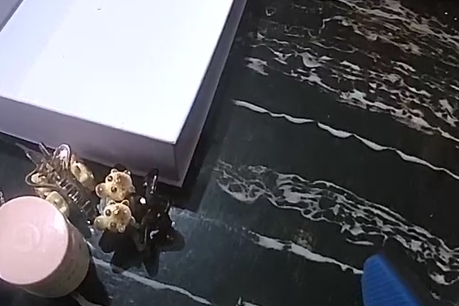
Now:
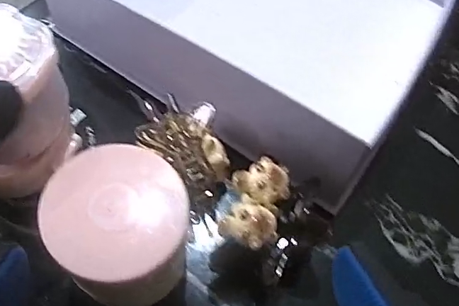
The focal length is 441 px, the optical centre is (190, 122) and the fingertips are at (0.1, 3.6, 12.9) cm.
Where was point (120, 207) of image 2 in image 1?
[29, 236]
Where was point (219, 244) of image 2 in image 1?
[101, 234]
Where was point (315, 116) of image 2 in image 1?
[134, 134]
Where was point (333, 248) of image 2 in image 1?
[185, 210]
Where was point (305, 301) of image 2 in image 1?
[177, 252]
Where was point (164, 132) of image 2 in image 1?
[45, 172]
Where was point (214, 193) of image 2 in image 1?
[92, 200]
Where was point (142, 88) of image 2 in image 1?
[22, 139]
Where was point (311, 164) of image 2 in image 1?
[148, 160]
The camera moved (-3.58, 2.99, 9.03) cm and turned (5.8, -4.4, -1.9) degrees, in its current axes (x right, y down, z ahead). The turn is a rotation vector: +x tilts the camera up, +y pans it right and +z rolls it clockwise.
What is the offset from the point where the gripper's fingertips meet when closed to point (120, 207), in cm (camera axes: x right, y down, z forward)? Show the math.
Same point in image 1: (29, 236)
Lens distortion: too large to triangulate
Estimated depth ~ 15.9 cm
Right of the camera = (x - centre x) * depth / focal length = (120 - 190) * 15.9 / 441 = -2.5 cm
Down from the camera = (y - centre y) * depth / focal length = (207 - 122) * 15.9 / 441 = 3.1 cm
Offset = (right, down, depth) - fingertips = (-2.5, 3.1, 15.9) - (0.1, 3.6, 12.9) = (-2.6, -0.5, 3.0) cm
Would the fingertips close on that exact spot? no
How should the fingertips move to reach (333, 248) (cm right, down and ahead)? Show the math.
Same point in image 1: (185, 210)
Lens distortion: too large to triangulate
Estimated depth ~ 20.8 cm
Right of the camera ~ 7.2 cm
Down from the camera ~ 6.3 cm
Offset = (right, down, depth) - fingertips = (7.2, 6.3, 20.8) - (0.1, 3.6, 12.9) = (7.1, 2.7, 7.9) cm
Would the fingertips close on that exact spot? no
